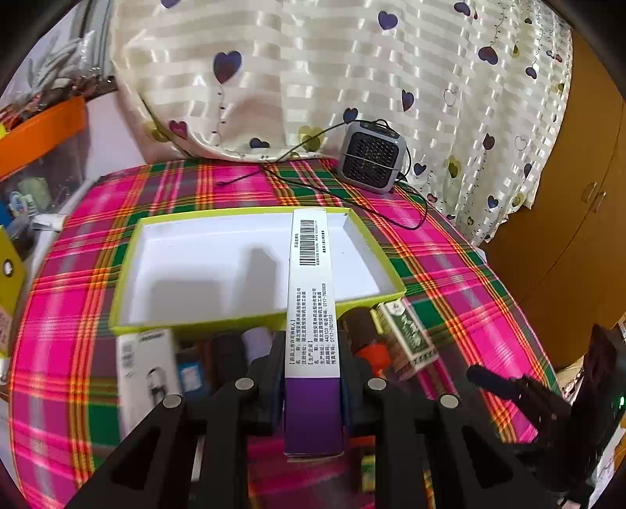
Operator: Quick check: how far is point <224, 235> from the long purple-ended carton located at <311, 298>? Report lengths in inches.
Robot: Best guess: 8 in.
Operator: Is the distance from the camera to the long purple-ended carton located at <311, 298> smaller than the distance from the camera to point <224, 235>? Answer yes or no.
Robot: Yes.
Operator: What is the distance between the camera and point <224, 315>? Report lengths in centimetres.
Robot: I'd say 21 cm.
